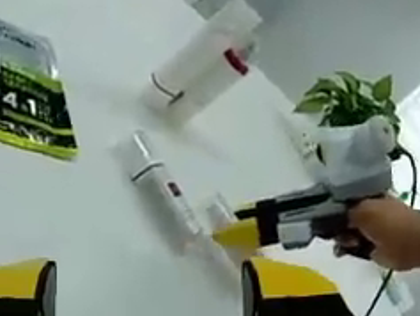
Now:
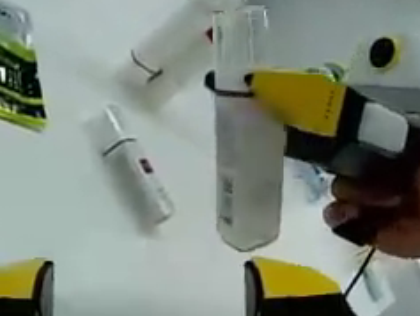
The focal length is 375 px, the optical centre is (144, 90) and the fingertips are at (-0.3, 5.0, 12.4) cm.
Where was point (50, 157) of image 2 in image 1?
[82, 186]
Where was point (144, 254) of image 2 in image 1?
[174, 275]
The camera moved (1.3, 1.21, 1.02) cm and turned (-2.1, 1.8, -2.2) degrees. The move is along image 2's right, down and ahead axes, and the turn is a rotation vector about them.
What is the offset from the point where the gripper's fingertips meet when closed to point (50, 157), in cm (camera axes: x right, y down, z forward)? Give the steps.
Match in image 1: (82, 186)
Lens distortion: too large to triangulate
Estimated depth ≈ 29.0 cm
Right of the camera ≈ -7.5 cm
Down from the camera ≈ 5.3 cm
From the fingertips = (right, down, depth) - fingertips = (-7.5, 5.3, 29.0) - (-0.3, 5.0, 12.4) = (-7.2, 0.3, 16.6) cm
Would closing now pinch that exact spot? no
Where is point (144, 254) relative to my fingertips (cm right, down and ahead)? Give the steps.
Match in image 1: (174, 275)
Lens distortion: too large to triangulate
Estimated depth ≈ 30.1 cm
Right of the camera ≈ 0.0 cm
Down from the camera ≈ 14.1 cm
From the fingertips = (right, down, depth) - fingertips = (0.0, 14.1, 30.1) - (-0.3, 5.0, 12.4) = (0.3, 9.1, 17.7) cm
Would closing now pinch that exact spot? no
